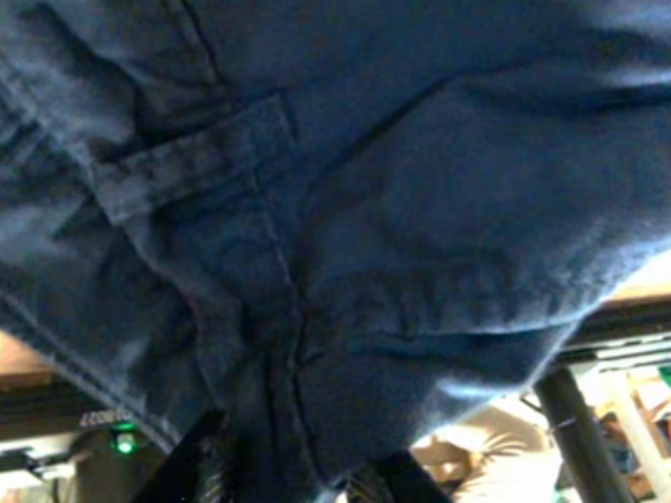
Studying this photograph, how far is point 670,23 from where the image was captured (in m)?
0.139

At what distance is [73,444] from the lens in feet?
0.855

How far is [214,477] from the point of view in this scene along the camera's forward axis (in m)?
0.073

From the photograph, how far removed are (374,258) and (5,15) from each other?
0.101 metres

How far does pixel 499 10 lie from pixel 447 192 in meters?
0.047

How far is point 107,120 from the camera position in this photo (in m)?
0.133

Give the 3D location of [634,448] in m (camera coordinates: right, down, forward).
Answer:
(0.811, 0.538, 1.519)

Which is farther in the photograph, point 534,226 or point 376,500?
point 534,226

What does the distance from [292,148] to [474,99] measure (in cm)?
4.8

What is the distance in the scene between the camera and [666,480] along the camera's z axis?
144.9cm

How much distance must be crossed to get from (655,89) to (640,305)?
8.87 inches

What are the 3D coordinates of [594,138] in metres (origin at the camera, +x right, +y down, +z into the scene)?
(0.065, -0.029, 0.140)

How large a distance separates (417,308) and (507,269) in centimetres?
2.5

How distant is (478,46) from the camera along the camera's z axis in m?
0.140

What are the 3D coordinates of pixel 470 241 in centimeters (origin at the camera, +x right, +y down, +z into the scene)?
(3.3, -0.2, 13.4)

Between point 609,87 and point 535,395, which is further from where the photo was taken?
point 535,395

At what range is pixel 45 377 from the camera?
10.10 inches

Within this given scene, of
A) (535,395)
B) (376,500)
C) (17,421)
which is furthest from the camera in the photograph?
(535,395)

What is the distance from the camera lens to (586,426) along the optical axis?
0.313 metres

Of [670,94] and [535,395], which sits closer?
[670,94]

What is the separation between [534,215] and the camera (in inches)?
5.32

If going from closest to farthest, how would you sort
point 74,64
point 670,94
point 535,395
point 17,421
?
1. point 74,64
2. point 670,94
3. point 17,421
4. point 535,395
